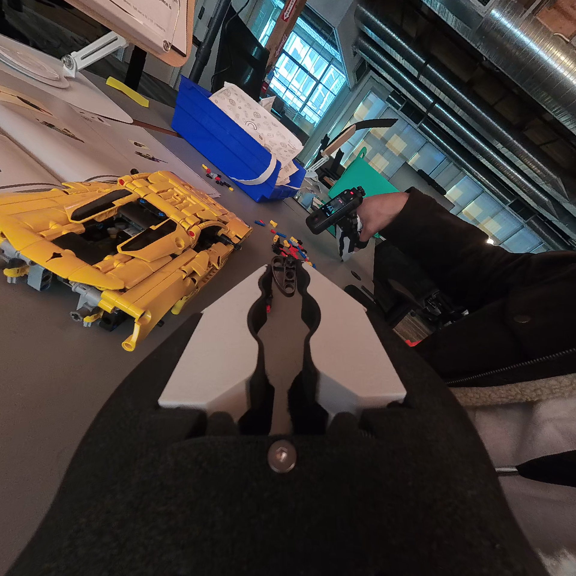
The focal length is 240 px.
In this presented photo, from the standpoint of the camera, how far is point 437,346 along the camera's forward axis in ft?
1.255

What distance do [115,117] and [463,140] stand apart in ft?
21.558

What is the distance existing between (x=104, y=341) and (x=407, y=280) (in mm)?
1325

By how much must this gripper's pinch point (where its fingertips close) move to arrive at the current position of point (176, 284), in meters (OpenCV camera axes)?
(-0.080, 0.012, 0.021)

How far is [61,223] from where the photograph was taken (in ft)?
0.477

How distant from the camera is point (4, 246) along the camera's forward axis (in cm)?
13.0

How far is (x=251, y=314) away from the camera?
0.095 meters

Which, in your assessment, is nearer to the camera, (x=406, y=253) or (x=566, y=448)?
(x=566, y=448)

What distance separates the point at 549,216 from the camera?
189.51 inches

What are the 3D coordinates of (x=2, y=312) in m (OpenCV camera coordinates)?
(-0.167, 0.014, 0.141)

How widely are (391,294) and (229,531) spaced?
1176mm

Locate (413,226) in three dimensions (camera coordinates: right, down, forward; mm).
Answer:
(257, -125, 494)

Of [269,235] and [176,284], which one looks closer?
[176,284]

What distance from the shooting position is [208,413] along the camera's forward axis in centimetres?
6.2

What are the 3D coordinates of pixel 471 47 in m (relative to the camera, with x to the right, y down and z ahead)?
(2.586, -3.399, 3.412)

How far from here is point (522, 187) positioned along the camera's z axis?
15.537 ft

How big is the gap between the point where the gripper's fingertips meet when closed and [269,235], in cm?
33.1

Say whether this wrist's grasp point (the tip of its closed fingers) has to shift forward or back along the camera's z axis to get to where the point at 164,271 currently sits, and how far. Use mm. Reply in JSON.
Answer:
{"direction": "forward", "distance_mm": 20}

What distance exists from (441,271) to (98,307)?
563 mm

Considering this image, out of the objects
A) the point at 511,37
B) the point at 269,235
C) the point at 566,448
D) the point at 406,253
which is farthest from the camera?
the point at 511,37

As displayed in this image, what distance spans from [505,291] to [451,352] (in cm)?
18.0

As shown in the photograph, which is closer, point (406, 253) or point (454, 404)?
point (454, 404)

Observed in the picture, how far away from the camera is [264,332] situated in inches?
10.52

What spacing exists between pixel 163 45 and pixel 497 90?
18.697ft

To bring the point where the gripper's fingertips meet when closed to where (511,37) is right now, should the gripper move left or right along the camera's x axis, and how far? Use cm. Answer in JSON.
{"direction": "right", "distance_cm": 217.9}

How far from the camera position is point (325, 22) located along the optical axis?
4525 millimetres

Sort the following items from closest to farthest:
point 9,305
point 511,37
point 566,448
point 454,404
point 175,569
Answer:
point 175,569
point 454,404
point 9,305
point 566,448
point 511,37
